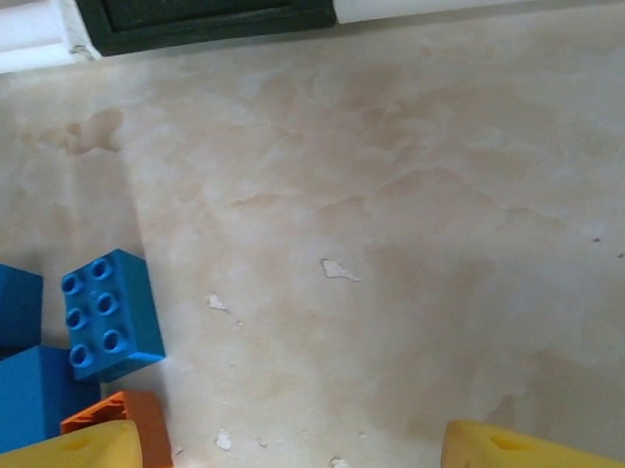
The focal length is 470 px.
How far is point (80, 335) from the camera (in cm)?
19.0
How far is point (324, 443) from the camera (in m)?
0.163
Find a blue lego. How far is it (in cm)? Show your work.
Position in the image: (112, 317)
Endpoints: (96, 259), (121, 375)
Apparent size = √((121 − 96)² + (375 − 259)²) = 119 px
Actual size ≈ 5.0 cm
Depth = focal length × actual size ÷ apparent size = 470 × 5.0 ÷ 119 = 19.7 cm
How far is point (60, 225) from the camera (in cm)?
24.1
